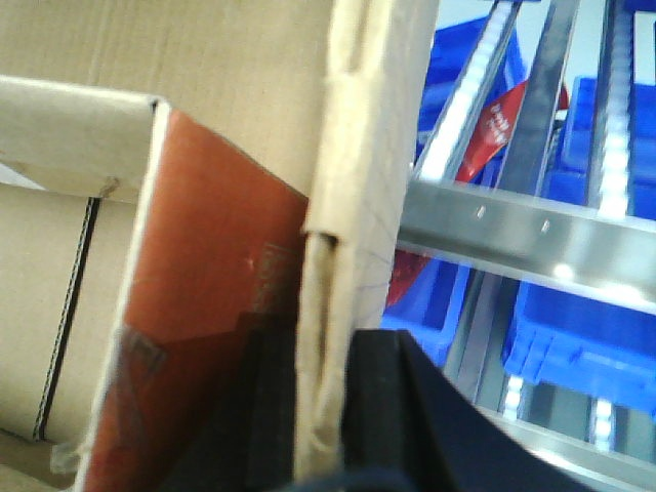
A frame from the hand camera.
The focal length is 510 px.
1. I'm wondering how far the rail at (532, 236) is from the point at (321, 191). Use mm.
Roughly 403mm.
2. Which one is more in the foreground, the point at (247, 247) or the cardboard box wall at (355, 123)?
The cardboard box wall at (355, 123).
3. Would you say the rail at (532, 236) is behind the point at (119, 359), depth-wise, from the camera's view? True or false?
True.
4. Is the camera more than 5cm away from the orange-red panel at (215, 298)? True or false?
True.
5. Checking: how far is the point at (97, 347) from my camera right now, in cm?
Roughly 28.1cm.
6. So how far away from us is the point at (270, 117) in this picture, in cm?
Roughly 28.4cm.
